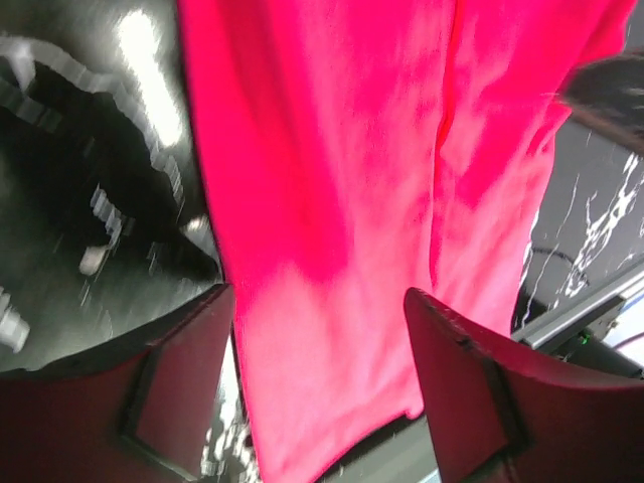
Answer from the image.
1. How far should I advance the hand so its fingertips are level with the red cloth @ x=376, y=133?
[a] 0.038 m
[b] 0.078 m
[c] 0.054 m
c
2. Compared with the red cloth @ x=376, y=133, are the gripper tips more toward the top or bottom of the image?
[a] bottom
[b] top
a
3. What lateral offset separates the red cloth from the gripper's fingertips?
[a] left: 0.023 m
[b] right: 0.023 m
b
